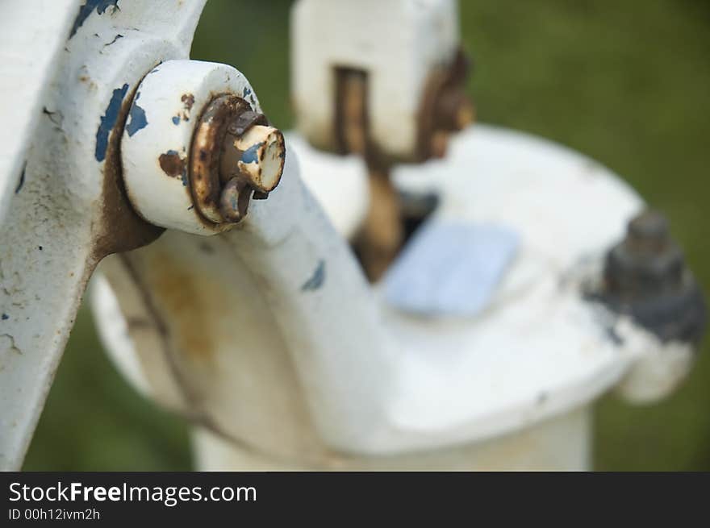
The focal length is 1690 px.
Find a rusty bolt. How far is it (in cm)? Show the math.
Pixel: (233, 160)
Edge pixels: (220, 222), (243, 100)
Apparent size = sqrt((243 - 220)^2 + (222 - 100)^2) = 124 px
Real size: about 3.0 cm
Depth = focal length * real size / apparent size = 1690 * 3.0 / 124 = 40.9 cm
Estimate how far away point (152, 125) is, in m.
0.401
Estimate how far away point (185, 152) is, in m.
0.400
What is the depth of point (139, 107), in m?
0.402
